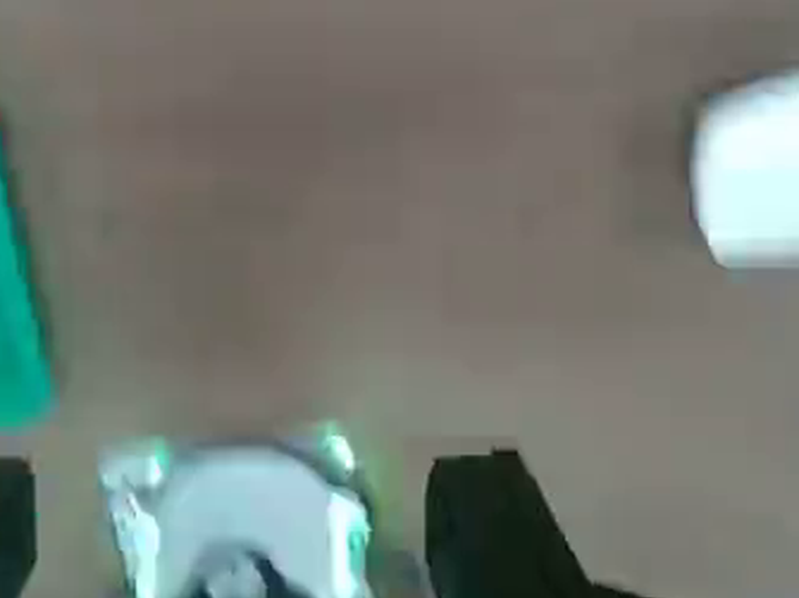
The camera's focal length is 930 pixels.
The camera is 545 millimetres above the tabletop.
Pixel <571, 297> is 0 millimetres above the tabletop.
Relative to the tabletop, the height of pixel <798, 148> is 32 millimetres.
